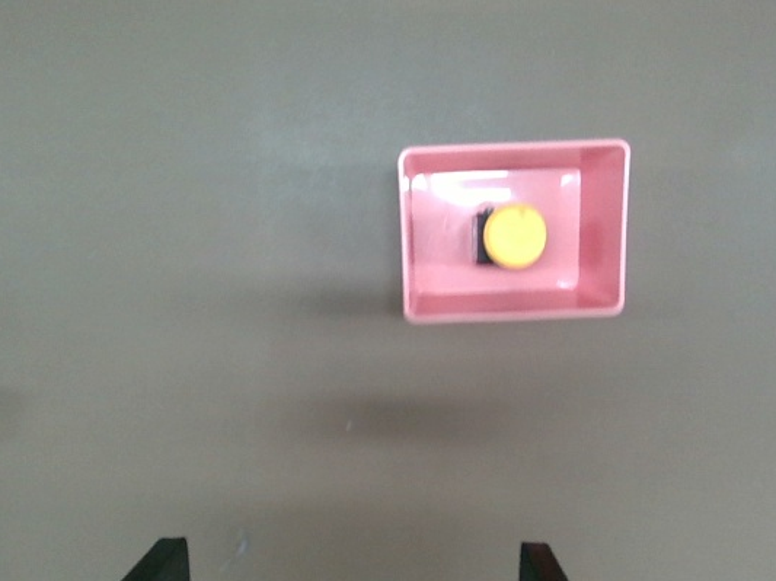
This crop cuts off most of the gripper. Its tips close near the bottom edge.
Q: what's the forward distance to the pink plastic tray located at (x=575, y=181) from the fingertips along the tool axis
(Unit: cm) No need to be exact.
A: 27
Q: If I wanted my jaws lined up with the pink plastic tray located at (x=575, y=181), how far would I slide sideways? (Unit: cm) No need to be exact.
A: 15 right
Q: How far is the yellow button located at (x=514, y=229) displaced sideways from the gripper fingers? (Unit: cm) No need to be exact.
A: 9 right
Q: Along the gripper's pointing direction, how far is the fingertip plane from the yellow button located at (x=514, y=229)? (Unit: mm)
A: 198
